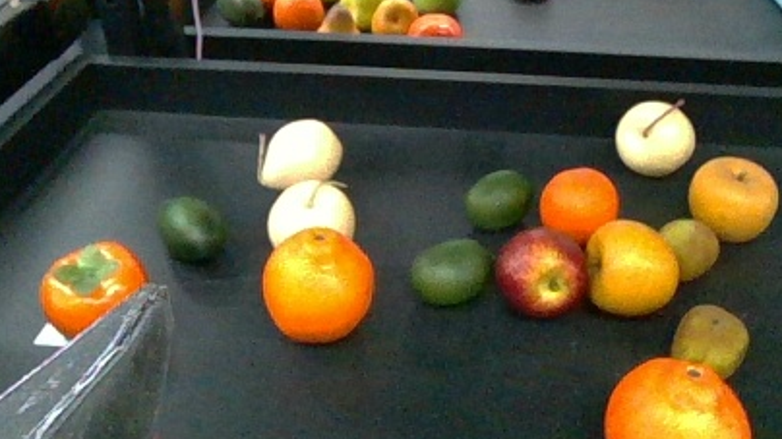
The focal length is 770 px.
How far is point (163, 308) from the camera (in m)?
0.105
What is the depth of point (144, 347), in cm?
9.2
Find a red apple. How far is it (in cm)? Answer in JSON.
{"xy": [539, 269], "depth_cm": 66.5}
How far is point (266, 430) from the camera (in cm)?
59.7
